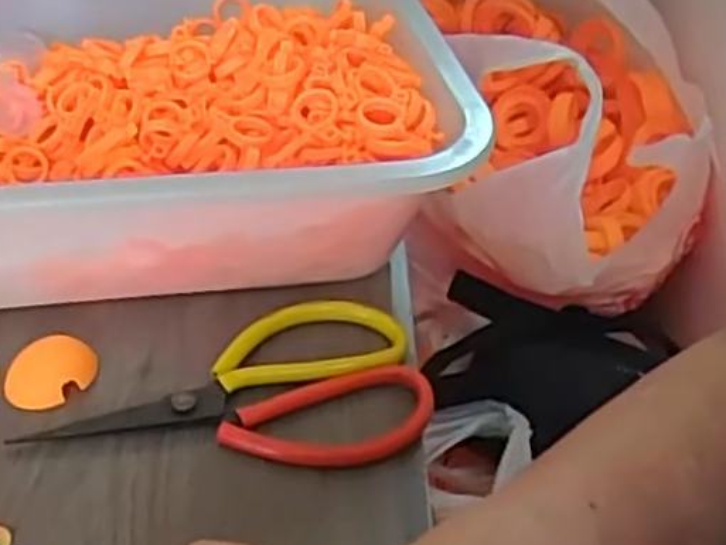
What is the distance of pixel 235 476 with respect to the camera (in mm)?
377

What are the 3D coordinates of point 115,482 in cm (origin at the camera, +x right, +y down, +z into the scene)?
(-9.9, 8.4, 36.7)

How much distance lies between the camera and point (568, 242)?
2.161 ft

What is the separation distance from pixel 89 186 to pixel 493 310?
38.1 centimetres

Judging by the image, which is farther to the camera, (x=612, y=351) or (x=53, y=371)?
(x=612, y=351)

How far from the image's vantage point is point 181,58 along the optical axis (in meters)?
0.49

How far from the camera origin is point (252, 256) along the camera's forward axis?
43.1 cm

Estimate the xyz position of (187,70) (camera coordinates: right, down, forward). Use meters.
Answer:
(-0.095, -0.110, 0.493)

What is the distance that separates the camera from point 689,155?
68.4cm

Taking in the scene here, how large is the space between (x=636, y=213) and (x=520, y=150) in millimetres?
125

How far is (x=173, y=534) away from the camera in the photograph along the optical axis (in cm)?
35.5

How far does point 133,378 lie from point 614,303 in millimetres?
455

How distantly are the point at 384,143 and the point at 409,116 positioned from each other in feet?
0.07

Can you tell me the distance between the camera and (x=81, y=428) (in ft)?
1.24

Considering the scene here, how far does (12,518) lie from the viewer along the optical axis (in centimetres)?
34.8

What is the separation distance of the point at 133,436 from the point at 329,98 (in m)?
0.19

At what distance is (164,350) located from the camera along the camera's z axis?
43.2cm

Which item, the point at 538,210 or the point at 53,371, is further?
the point at 538,210

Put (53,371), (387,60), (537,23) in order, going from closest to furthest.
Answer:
(53,371) → (387,60) → (537,23)

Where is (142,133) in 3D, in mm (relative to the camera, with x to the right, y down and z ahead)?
(-116, -73, 478)

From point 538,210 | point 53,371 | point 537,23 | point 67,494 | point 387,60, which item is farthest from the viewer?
point 537,23

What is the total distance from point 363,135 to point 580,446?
18.0 centimetres

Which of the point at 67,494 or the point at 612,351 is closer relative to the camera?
the point at 67,494
